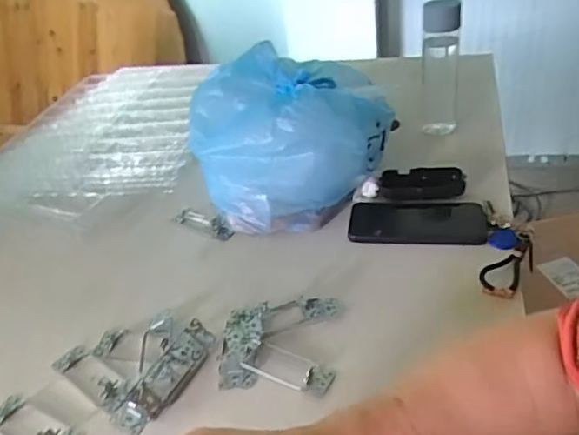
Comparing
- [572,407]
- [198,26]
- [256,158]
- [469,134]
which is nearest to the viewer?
[572,407]

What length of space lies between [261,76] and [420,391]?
1.674 ft

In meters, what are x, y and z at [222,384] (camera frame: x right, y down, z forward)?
(-0.064, 0.160, 0.519)

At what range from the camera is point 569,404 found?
15.49 inches

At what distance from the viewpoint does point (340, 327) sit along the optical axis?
0.560m

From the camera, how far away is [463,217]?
0.717 m

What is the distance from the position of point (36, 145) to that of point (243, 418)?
64.8 centimetres

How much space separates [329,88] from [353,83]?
0.109 ft

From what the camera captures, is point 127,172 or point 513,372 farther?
point 127,172

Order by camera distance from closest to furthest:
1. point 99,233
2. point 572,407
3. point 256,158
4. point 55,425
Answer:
point 572,407
point 55,425
point 256,158
point 99,233

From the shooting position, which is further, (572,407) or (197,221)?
(197,221)

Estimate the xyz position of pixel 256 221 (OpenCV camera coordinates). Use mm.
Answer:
(-42, 5, 697)

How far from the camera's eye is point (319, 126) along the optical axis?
2.215 ft

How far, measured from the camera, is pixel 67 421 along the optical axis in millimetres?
501

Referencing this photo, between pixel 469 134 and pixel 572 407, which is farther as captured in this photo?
pixel 469 134

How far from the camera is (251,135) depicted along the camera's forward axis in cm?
67.8

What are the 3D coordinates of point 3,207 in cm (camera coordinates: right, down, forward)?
(-42.9, -1.5, 80.7)

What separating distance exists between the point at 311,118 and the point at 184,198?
22.0 cm

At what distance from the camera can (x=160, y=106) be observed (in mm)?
975

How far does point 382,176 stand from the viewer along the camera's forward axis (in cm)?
73.8

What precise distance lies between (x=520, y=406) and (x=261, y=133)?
0.427 meters

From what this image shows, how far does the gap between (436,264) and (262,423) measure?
27.2cm

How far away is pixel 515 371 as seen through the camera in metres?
0.400
